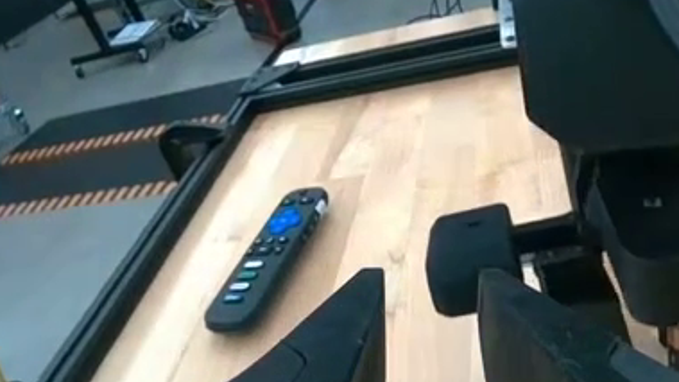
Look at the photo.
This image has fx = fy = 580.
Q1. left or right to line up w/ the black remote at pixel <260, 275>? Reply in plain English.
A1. With respect to the fingers, the black remote at pixel <260, 275> is located on the left.

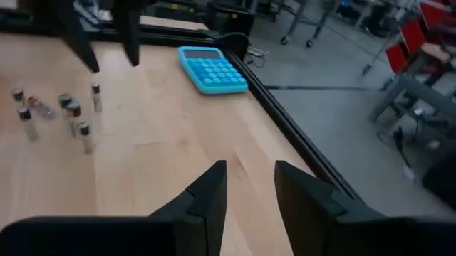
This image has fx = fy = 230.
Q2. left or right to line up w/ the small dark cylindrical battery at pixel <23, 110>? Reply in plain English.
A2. With respect to the fingers, the small dark cylindrical battery at pixel <23, 110> is located on the left.

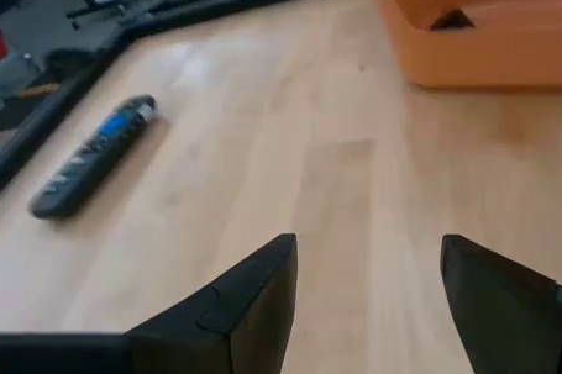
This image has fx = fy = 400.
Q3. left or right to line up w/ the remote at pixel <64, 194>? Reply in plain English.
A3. With respect to the fingers, the remote at pixel <64, 194> is located on the left.

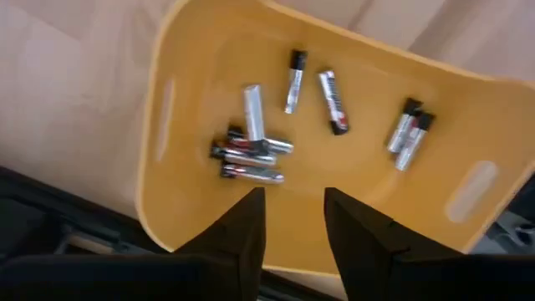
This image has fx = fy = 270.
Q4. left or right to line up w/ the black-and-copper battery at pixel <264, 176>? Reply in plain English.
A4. With respect to the fingers, the black-and-copper battery at pixel <264, 176> is located on the left.

